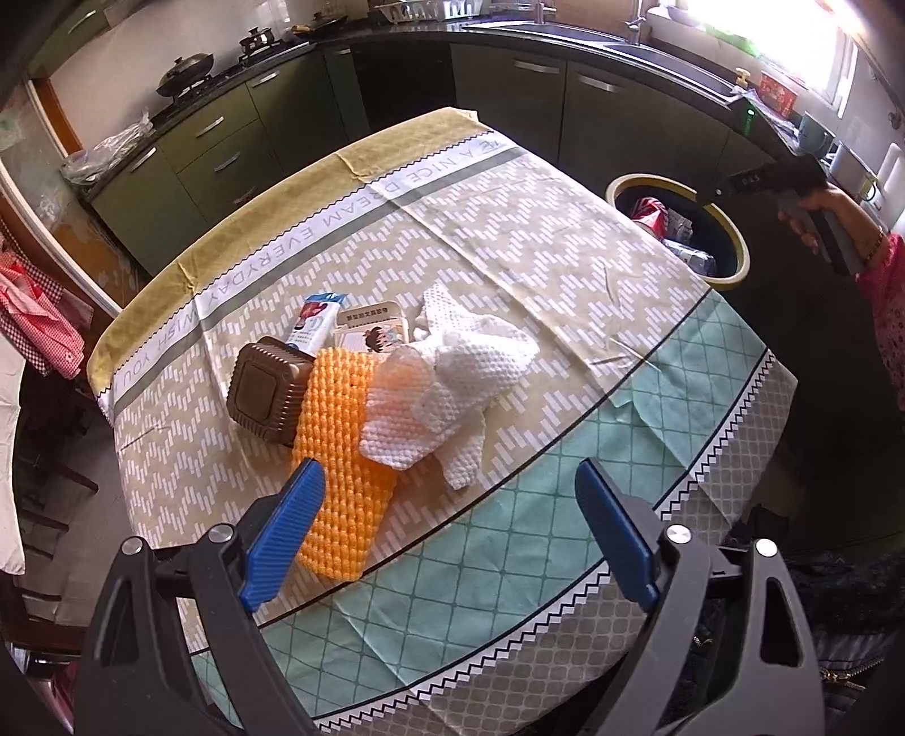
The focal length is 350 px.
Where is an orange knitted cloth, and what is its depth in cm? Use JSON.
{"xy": [340, 453], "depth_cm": 18.3}
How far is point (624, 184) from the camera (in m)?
0.406
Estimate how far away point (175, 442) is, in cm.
23.7
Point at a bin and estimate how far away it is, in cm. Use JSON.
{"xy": [730, 227], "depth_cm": 35.7}
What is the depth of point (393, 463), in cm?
17.7
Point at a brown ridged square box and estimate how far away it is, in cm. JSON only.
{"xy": [266, 391], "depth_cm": 20.4}
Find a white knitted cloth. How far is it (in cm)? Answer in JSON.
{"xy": [447, 385], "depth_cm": 18.1}
